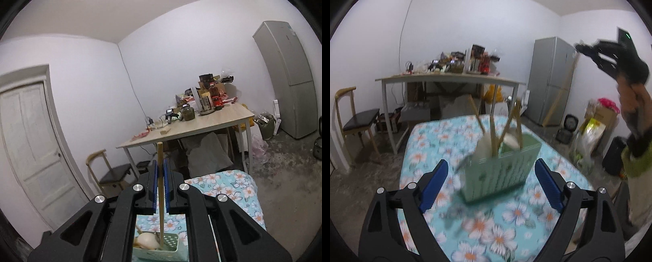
Q1. At what distance from the camera does pixel <55, 125> appear (meters)?
A1. Around 1.15 meters

Q2. Does the gap between the lens and the chair at <112, 173> exceed 1.8 meters?
A2. Nope

Q3. How do the wooden table at <201, 124> and pixel <87, 85> compare, which is closer to the camera?
A3. The wooden table at <201, 124>

Q4. Find the depth of pixel <127, 73>. In meters, please.
A4. Around 2.35 meters

Q5. i need the depth for pixel <185, 52>
In meters, please.
A5. Around 1.76 meters

Q6. How far do you reckon the chair at <112, 173> is from the wooden table at <201, 124> (meters)?
A6. Around 1.14 meters

Q7. Depth reading at pixel <218, 43> (meters)?
A7. Around 1.46 meters

Q8. What's the depth of pixel <237, 76> in this frame (meters)?
A8. Around 1.54 meters

